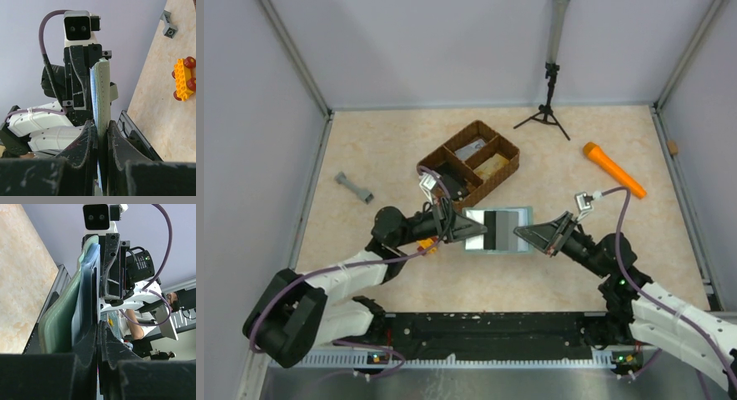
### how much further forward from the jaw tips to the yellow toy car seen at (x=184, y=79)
20.4 cm

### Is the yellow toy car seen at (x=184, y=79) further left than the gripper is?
no

